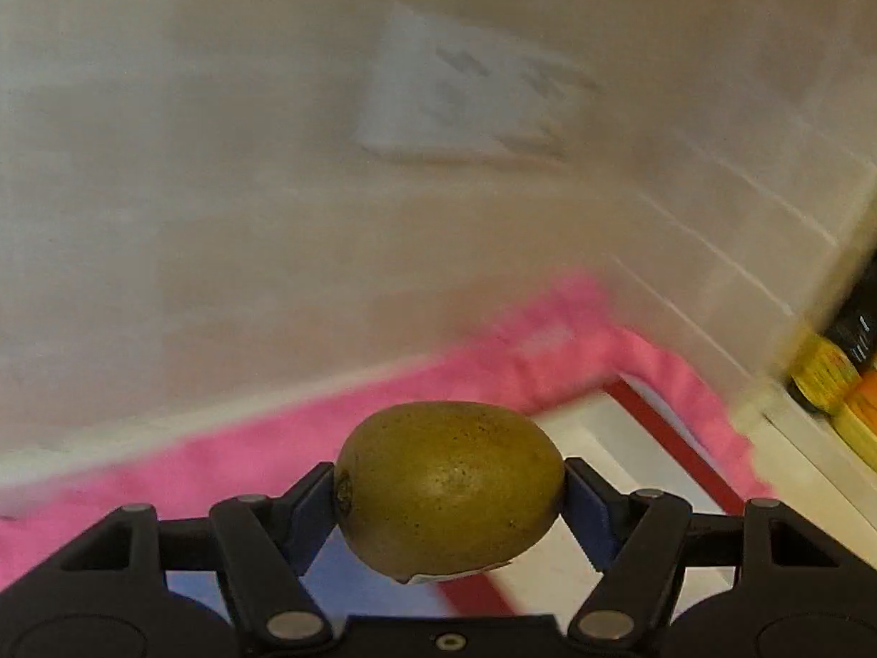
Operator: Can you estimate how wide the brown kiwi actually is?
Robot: 5.8 centimetres
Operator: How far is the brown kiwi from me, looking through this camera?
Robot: 12.0 centimetres
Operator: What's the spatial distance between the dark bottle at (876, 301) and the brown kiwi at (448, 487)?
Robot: 68.2 centimetres
